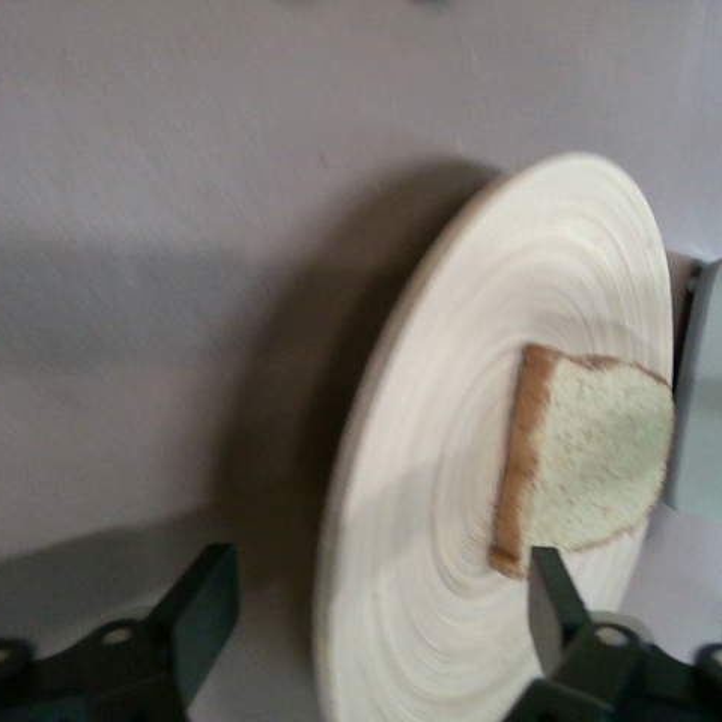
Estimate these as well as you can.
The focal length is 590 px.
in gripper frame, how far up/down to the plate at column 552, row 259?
up: 4.0 in

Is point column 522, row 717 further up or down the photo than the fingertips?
down

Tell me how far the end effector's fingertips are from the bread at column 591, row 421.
about 6.4 in

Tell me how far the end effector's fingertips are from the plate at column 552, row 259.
about 6.5 in

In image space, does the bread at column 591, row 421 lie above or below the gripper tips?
above

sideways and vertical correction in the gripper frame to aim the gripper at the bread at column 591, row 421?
right: 3.8 in / up: 0.9 in

